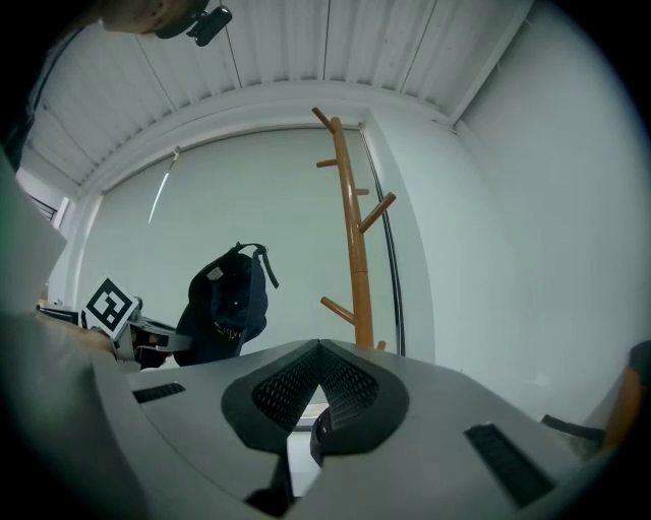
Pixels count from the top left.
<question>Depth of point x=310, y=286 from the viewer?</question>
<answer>About 77.3 centimetres.</answer>
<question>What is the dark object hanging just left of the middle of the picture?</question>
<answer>It is a dark backpack or bag with straps.</answer>
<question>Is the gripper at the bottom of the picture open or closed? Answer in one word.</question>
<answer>Closed</answer>
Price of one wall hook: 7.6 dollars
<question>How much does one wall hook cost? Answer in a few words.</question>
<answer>7.6 dollars</answer>
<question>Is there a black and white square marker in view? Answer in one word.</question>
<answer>Yes</answer>
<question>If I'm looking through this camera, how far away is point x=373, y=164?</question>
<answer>About 91.2 centimetres.</answer>
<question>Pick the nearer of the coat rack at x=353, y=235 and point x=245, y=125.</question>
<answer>The coat rack at x=353, y=235.</answer>
